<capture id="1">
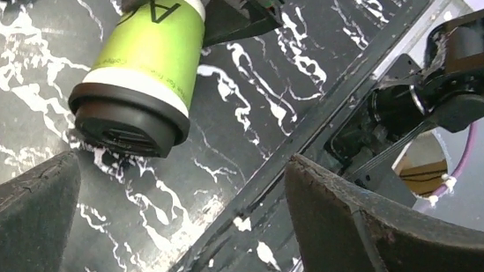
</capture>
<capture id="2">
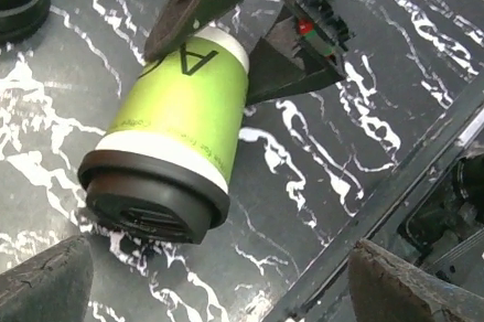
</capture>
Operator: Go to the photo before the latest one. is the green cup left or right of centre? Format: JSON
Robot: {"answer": "left"}
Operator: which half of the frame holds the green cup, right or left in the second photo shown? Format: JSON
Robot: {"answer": "left"}
